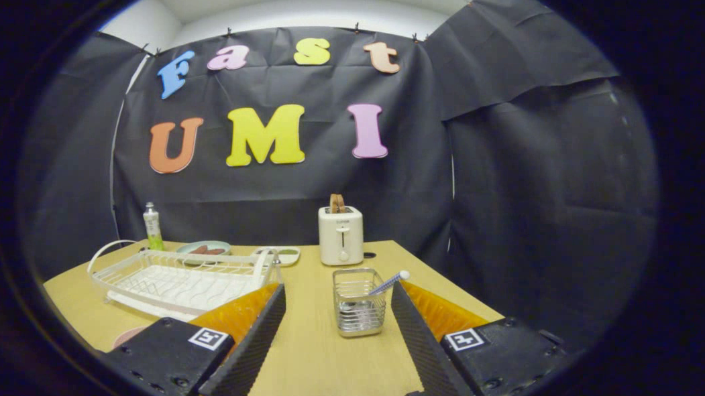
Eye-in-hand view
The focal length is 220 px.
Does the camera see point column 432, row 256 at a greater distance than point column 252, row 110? Yep.
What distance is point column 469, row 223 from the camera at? The range from the camera to point column 469, row 223 is 33.8 inches.
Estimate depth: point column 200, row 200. The estimated depth of point column 200, row 200 from the camera is 30.1 inches.
